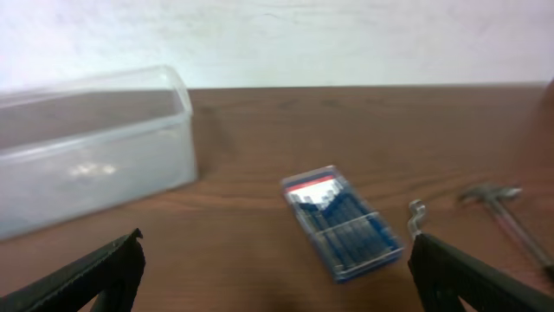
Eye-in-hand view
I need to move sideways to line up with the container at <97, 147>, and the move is 171 mm to the left.
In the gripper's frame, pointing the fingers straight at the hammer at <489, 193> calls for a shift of 248 mm to the right and 104 mm down.
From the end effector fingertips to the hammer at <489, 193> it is 338 mm.
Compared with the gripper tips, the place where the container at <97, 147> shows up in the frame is higher.
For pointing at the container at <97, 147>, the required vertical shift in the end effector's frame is down.
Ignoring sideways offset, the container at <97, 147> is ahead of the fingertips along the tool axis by 173 mm.
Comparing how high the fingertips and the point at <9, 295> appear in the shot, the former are higher.
